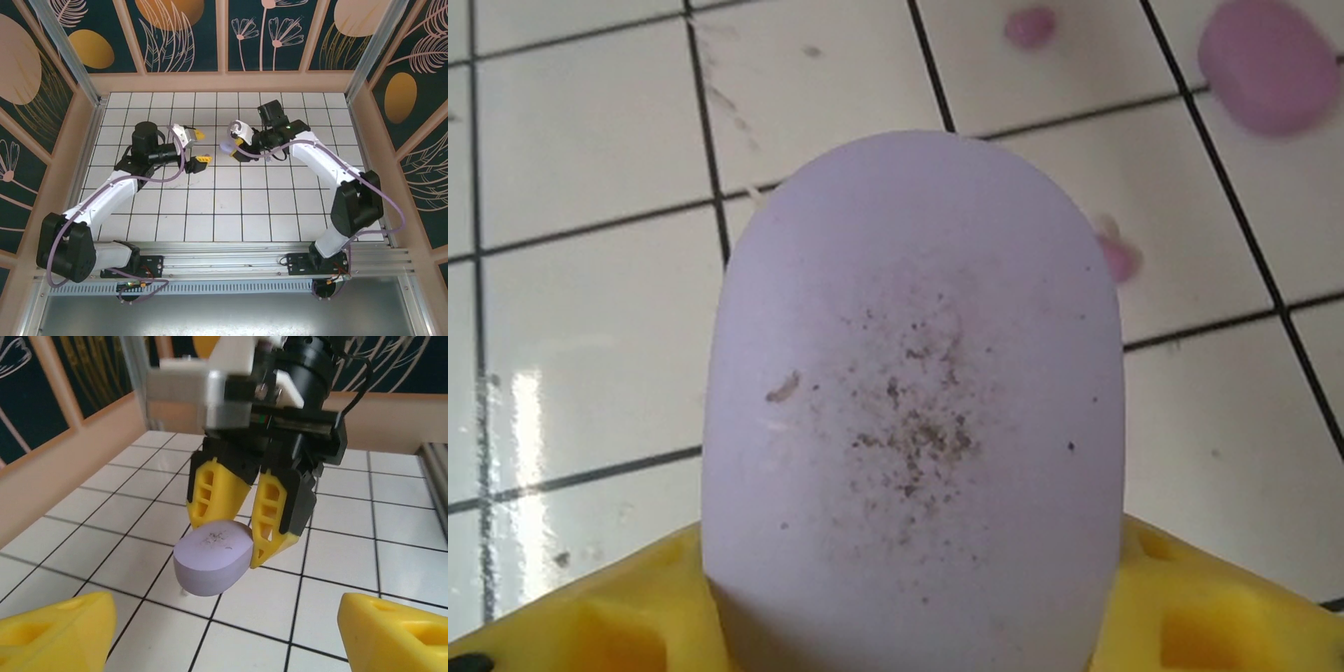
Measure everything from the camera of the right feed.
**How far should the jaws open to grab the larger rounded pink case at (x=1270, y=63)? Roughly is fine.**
I'd estimate 61 mm.

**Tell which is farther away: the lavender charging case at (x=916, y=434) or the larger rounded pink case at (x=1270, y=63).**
Probably the larger rounded pink case.

